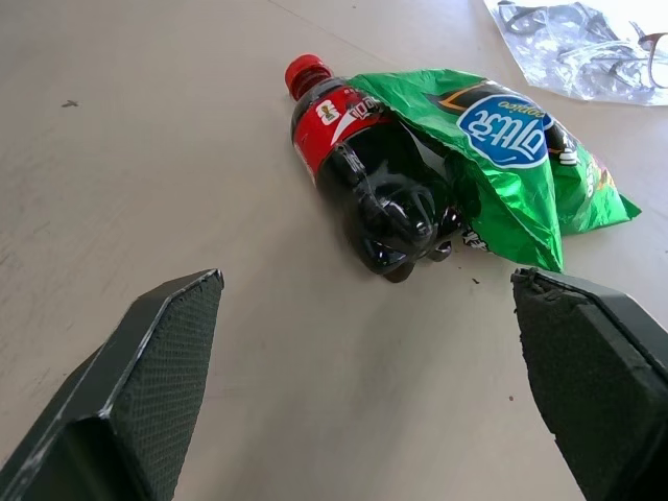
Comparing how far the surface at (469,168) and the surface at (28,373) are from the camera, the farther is the surface at (469,168).
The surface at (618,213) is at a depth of 28 centimetres.
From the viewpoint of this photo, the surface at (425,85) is 24 centimetres away.
